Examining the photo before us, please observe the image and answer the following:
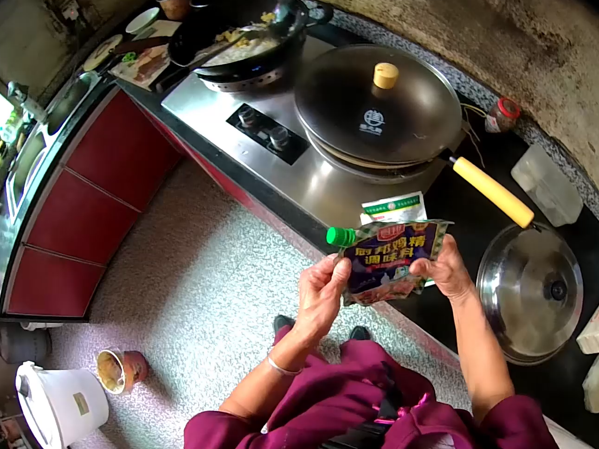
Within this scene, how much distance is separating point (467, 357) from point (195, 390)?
1.439 metres

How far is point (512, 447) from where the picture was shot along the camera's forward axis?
0.141 meters

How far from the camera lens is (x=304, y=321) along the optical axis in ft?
1.113

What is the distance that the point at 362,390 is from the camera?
0.370m

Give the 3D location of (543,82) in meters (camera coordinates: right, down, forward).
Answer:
(0.531, -0.357, 0.411)

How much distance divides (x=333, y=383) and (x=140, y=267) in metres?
1.421

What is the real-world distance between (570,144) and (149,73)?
4.124ft

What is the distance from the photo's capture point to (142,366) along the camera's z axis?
1.229 m

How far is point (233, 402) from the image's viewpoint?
33.8 cm

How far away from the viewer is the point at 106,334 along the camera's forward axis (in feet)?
4.619

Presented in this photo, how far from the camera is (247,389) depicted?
0.341 meters

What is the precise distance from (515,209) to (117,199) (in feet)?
5.337

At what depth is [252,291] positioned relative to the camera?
1385 mm

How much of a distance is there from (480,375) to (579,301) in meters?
0.406

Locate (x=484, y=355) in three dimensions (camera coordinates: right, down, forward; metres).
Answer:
(0.259, 0.189, 0.311)

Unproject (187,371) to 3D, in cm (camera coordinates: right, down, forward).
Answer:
(-64.2, 75.9, 129.9)

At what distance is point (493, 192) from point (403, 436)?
36.9cm

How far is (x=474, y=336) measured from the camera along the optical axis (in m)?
0.327
